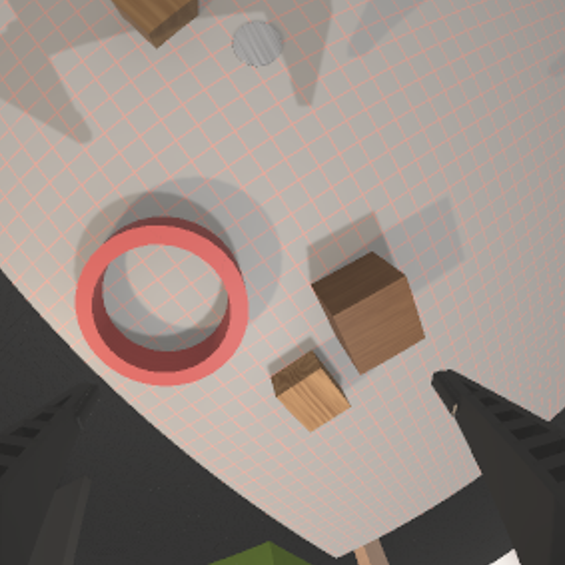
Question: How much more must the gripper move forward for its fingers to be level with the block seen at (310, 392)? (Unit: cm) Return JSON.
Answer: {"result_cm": 10.9}

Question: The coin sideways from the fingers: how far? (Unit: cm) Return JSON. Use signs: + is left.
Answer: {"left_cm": 0.3}

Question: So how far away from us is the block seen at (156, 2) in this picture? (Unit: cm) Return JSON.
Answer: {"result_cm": 12.6}

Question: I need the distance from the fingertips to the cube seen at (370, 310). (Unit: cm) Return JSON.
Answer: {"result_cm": 10.5}

